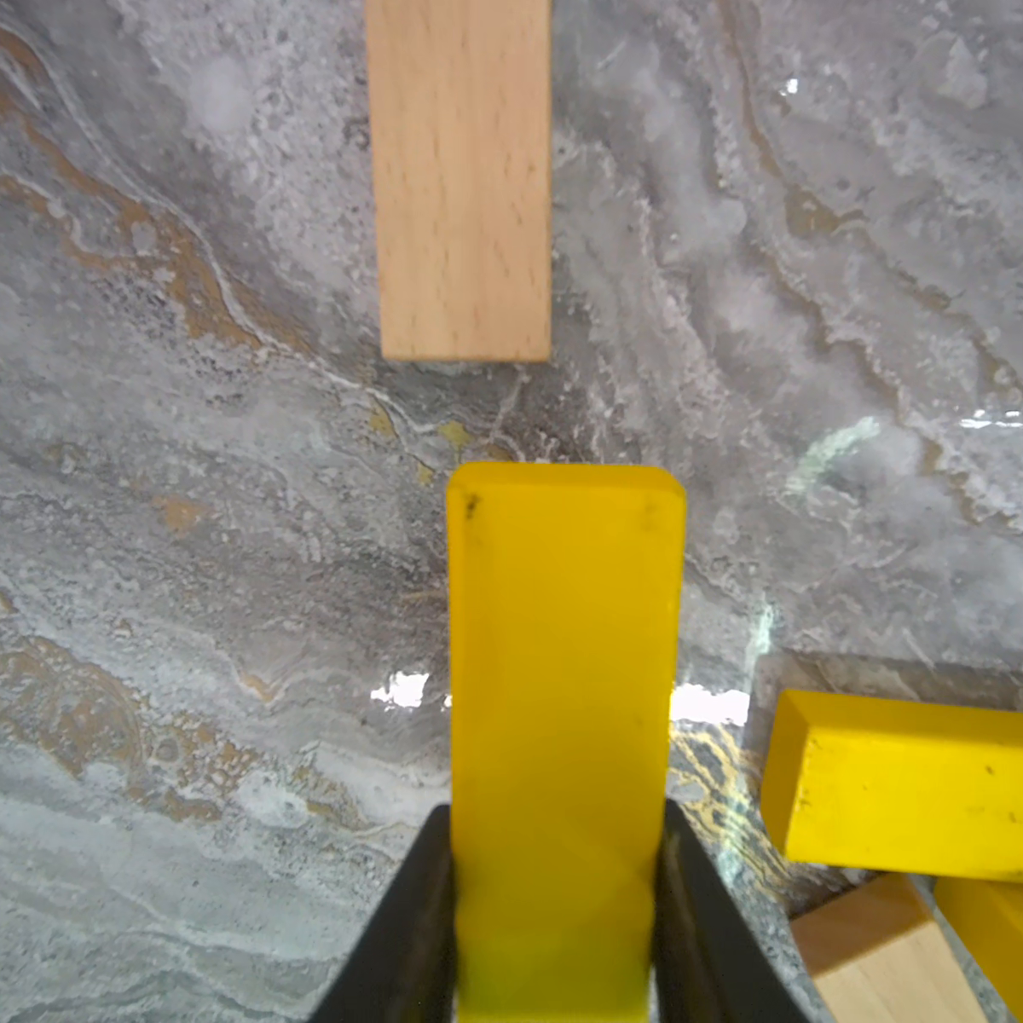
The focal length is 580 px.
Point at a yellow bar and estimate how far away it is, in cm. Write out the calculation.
Pixel: (562, 639)
Edge pixels: (453, 742), (668, 742)
Apparent size = 668 − 453 = 215 px
True size ≈ 2.8 cm
Depth = focal length × true size ÷ apparent size = 580 × 2.8 ÷ 215 = 7.6 cm
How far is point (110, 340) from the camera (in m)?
0.11
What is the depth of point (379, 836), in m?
0.14
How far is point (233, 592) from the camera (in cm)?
12.3
